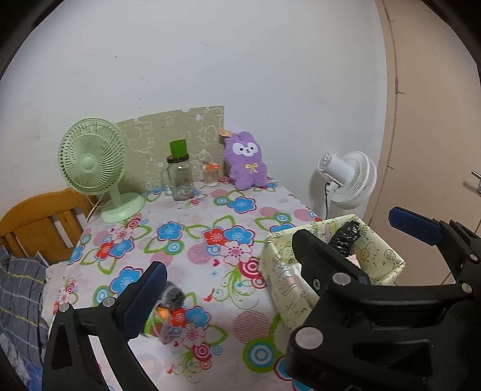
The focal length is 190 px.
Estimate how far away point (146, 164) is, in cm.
61.4
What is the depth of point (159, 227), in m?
0.46
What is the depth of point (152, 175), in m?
0.64
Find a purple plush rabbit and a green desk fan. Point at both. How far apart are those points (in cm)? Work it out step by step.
Purple plush rabbit: at (243, 155), depth ≈ 61.7 cm
Green desk fan: at (92, 147), depth ≈ 32.6 cm
Gap in the image plane ≈ 37.3 cm
Depth gap = 61.7 - 32.6 = 29.1 cm
Distance = √(gap in the image plane² + depth gap²) = √(37.3² + 29.1²) = 47.3 cm
